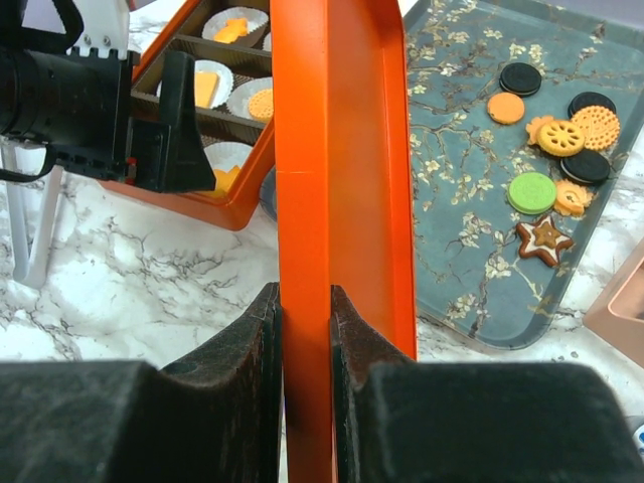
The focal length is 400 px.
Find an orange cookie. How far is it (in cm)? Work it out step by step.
Position in the image: (506, 108)
Endpoints: (487, 108), (524, 108)
Apparent span = 524 − 487 = 37 px
Real span ≈ 4.1 cm
Distance = focal length × real span / apparent span = 400 × 4.1 / 37 = 44.3 cm
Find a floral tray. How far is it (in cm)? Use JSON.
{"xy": [499, 297], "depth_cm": 36.0}
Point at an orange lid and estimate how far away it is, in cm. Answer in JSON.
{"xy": [338, 49], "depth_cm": 17.8}
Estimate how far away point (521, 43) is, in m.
0.496
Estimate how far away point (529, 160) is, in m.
0.419
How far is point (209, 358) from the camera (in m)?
0.080
